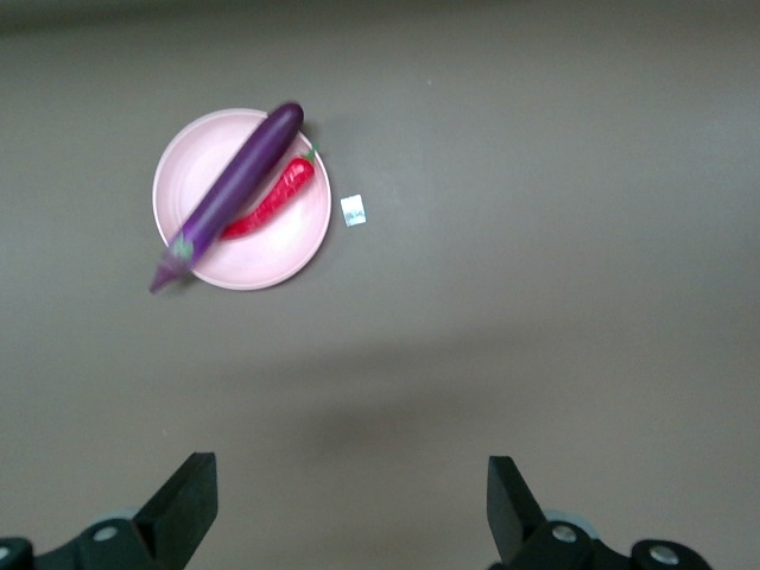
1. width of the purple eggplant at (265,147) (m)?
0.035 metres wide.
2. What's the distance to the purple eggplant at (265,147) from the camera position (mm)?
It's roughly 483 millimetres from the lens.
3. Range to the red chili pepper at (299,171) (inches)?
19.8 inches, roughly.
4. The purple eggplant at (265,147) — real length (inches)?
Around 9.8 inches, longest side.
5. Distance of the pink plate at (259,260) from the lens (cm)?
About 53.4 centimetres.
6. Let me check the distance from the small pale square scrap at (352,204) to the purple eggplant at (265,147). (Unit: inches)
Roughly 4.5 inches in a straight line.
